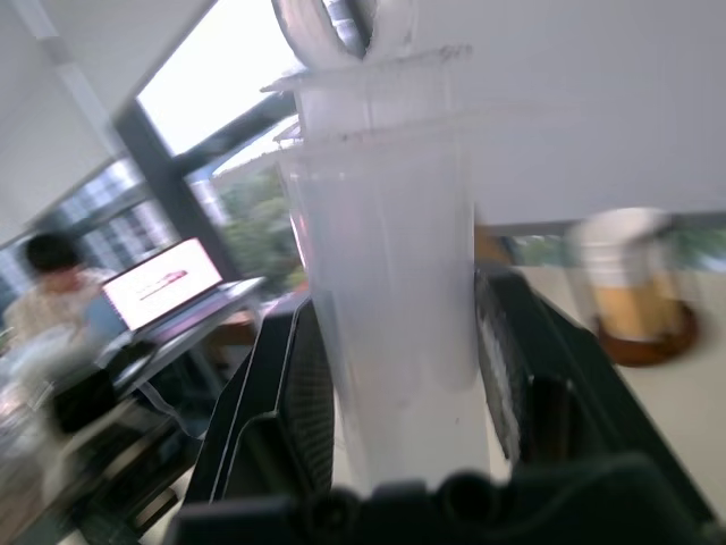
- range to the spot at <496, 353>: 3.1 inches.
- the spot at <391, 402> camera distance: 3.7 inches.
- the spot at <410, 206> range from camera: 3.1 inches.
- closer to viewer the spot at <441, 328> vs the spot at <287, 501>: The spot at <287, 501>.
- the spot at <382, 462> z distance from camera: 3.9 inches.
